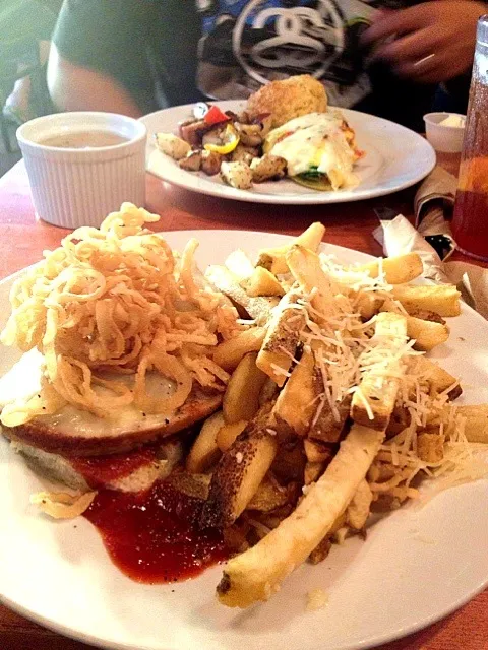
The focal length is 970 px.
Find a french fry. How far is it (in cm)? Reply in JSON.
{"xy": [300, 524], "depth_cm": 42.7}
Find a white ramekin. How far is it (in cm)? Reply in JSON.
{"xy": [83, 169], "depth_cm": 68.9}
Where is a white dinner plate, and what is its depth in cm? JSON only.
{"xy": [373, 171], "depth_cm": 79.7}
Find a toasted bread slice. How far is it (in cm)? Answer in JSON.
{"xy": [107, 466], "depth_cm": 48.9}
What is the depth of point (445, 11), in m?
0.973
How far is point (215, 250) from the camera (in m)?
0.637
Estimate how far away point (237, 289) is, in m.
0.554
